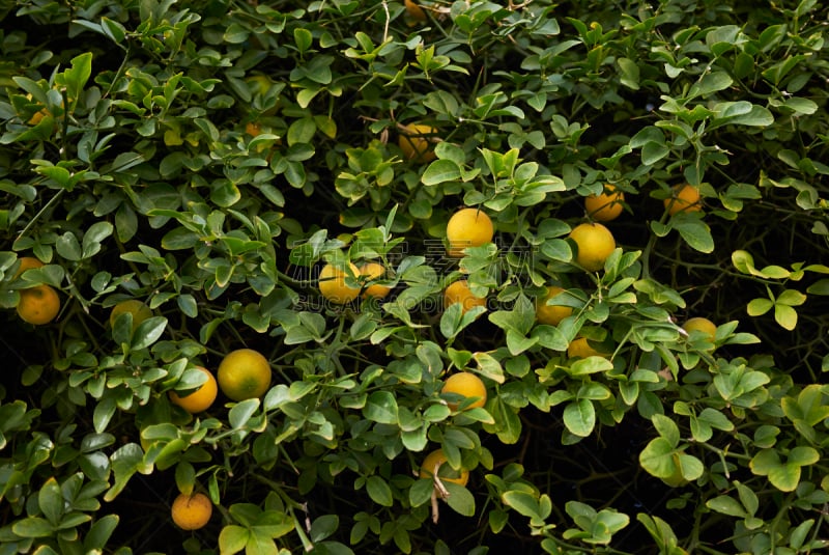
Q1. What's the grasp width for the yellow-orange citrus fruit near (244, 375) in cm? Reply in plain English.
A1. I'd say 4.4 cm.

